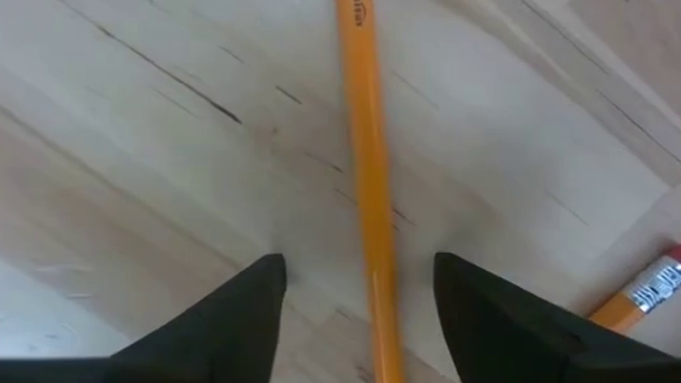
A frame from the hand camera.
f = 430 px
What depth would a depth sensor at the camera report for the pencil at pixel (363, 166)? Use m.
Answer:
The pencil at pixel (363, 166) sits about 0.102 m away.
Tell me whether the pencil at pixel (363, 166) is above or below the gripper axis in the wrist view, and how far. Use m.
Answer:
Jog 0.026 m up.
